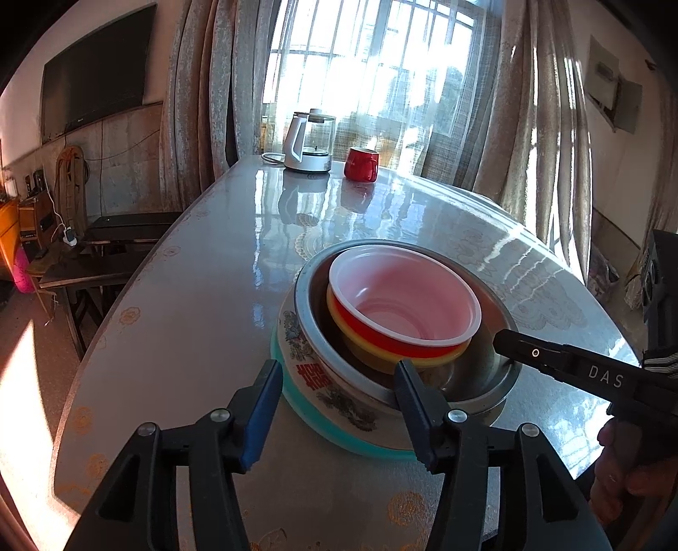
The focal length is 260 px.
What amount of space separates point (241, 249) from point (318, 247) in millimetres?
99

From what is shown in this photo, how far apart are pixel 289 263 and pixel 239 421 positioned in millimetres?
238

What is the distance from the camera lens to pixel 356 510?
117 mm

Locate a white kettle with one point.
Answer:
[307, 141]

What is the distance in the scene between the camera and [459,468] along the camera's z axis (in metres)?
0.052

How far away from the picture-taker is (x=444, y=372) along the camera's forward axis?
175mm

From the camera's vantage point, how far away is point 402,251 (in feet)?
0.722

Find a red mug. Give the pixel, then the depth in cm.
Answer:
(360,164), 60.1 cm

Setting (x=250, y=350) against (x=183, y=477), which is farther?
(x=250, y=350)

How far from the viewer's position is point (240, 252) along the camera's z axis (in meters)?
0.298

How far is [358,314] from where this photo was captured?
151 millimetres

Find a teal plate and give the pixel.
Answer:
(334, 428)

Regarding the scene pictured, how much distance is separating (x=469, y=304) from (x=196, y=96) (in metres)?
1.181

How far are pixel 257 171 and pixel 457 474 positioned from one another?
0.686m

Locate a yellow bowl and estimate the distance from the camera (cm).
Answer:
(373, 354), 14.9 cm

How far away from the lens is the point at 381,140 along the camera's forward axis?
99.6 cm

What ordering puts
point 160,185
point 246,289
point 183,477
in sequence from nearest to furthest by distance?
point 183,477 → point 246,289 → point 160,185

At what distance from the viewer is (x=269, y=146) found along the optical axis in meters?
0.956

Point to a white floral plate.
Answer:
(327, 382)

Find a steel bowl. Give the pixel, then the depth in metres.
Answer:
(487,381), 0.148 metres

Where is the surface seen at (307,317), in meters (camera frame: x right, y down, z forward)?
(-0.016, 0.014, 0.152)

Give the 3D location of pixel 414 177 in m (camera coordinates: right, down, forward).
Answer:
(0.281, -0.416, 0.825)

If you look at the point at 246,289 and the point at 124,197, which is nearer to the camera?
the point at 246,289
